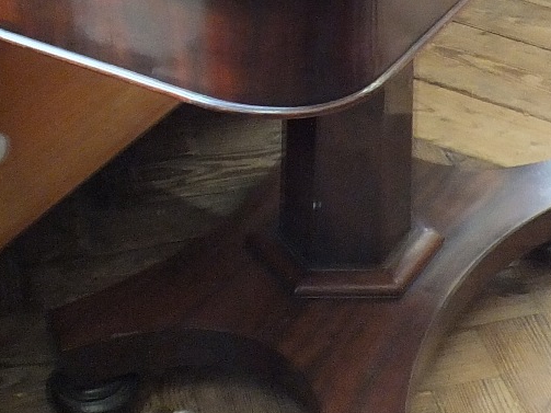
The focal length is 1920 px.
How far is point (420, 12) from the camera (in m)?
1.27
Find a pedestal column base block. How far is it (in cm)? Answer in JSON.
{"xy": [331, 329], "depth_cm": 168.5}
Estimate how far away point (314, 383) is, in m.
1.64
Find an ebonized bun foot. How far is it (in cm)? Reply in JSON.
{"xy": [93, 400], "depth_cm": 171.2}
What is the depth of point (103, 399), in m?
1.71
